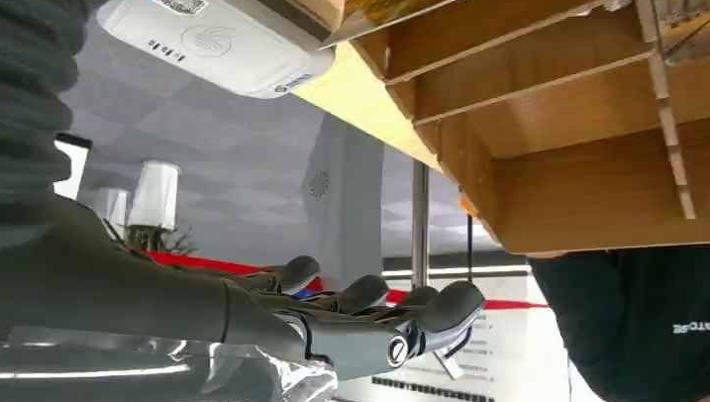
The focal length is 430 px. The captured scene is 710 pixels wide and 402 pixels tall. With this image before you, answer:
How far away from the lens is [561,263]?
2.208 feet

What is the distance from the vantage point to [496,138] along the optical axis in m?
0.259

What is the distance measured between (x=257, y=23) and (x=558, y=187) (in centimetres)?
19.3

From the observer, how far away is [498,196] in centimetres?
26.6

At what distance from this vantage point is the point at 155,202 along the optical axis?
8.788ft

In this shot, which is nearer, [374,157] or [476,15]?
[476,15]

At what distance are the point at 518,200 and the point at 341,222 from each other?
40.88 inches

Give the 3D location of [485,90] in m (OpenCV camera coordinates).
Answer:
(0.056, -0.047, 0.182)

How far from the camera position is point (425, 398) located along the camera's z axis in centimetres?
530.0

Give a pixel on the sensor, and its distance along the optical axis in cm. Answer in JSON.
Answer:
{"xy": [222, 30], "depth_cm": 24.0}

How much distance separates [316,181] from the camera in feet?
4.556

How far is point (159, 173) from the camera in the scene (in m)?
2.713

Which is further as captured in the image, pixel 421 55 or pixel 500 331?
pixel 500 331

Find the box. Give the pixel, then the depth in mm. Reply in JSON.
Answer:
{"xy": [568, 183], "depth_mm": 242}

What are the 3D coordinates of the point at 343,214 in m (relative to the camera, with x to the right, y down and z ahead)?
(-0.036, 0.040, 1.301)

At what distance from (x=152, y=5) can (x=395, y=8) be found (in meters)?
0.151

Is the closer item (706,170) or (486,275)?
(706,170)

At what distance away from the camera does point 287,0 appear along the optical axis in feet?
0.808

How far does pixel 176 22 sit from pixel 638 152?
25.9cm
